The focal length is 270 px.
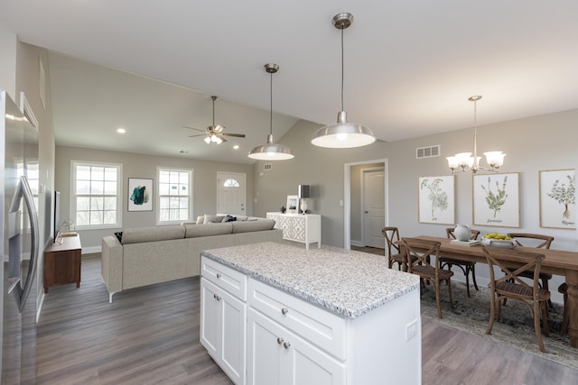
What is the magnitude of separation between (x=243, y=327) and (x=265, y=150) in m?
1.31

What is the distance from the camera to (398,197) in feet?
17.4

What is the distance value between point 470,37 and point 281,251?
2169mm

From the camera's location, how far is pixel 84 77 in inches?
177

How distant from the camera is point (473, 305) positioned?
3324mm

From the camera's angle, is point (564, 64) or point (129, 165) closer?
point (564, 64)

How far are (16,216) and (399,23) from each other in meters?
2.44

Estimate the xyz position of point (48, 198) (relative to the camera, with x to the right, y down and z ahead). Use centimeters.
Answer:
(-358, 9, 402)

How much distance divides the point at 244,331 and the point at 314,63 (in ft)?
7.19

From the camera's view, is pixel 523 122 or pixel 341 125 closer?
pixel 341 125

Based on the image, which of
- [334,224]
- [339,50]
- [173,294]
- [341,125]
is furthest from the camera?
[334,224]

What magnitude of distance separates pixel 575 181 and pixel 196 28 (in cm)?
471

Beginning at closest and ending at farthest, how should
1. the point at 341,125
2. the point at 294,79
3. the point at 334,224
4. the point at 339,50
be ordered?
the point at 341,125
the point at 339,50
the point at 294,79
the point at 334,224

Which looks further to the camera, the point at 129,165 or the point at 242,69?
the point at 129,165

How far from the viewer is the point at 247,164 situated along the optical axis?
9.11 m

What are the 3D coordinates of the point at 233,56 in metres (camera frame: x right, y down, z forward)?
(-0.47, -1.16, 2.30)

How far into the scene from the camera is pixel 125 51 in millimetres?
2246

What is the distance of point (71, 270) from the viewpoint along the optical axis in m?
3.74

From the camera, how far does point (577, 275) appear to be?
2.35 metres

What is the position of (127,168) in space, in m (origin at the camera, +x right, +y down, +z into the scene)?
(-4.13, -0.63, 6.94)

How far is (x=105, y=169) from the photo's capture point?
263 inches

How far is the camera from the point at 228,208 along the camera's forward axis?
860cm

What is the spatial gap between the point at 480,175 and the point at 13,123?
5220mm
